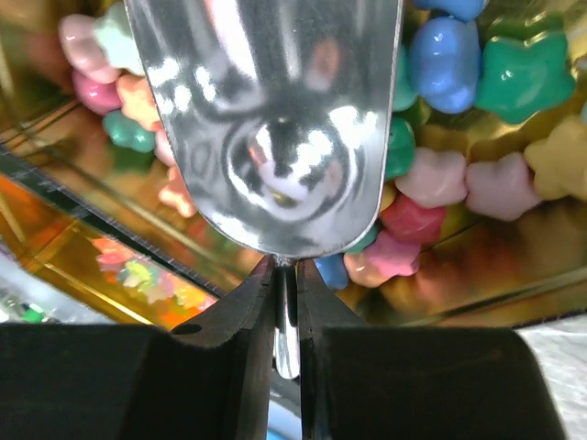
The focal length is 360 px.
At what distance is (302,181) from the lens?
0.331 feet

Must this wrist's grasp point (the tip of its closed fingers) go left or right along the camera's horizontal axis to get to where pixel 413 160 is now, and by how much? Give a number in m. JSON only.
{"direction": "right", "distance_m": 0.042}

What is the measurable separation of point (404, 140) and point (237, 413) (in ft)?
0.287

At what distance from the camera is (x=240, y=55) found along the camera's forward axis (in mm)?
84

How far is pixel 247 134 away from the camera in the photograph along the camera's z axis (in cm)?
9.7

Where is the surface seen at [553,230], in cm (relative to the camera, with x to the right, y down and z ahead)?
(7.6, 0.4, 10.7)

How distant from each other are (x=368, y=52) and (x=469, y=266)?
3.43 inches

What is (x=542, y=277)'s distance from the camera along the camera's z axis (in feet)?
0.336

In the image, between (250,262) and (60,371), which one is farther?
(250,262)

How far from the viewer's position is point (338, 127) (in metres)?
0.092

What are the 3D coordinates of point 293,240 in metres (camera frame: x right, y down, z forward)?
(-0.002, 0.007, 0.111)

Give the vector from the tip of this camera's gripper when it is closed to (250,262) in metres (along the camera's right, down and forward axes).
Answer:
(-0.018, 0.003, 0.021)

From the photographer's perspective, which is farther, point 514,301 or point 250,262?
point 250,262

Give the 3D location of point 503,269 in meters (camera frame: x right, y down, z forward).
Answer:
(0.066, 0.017, 0.115)

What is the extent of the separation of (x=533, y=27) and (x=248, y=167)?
0.254 ft

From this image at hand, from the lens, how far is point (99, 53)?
132 mm

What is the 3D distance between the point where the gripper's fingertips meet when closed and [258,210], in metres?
0.047

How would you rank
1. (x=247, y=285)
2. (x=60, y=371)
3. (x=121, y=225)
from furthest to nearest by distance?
(x=121, y=225) → (x=247, y=285) → (x=60, y=371)

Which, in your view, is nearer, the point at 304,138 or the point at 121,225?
the point at 304,138

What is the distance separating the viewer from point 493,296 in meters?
0.114

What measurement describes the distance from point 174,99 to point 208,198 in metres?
0.030

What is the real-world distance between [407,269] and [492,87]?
79 mm

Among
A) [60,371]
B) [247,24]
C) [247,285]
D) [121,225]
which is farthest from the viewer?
[121,225]

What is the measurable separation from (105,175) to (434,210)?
137 mm

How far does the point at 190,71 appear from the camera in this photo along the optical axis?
88mm

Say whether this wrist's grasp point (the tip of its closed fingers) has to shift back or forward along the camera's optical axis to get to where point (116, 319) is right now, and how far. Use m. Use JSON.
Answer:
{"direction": "forward", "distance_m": 0.146}

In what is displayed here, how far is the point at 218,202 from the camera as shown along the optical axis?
0.357 feet
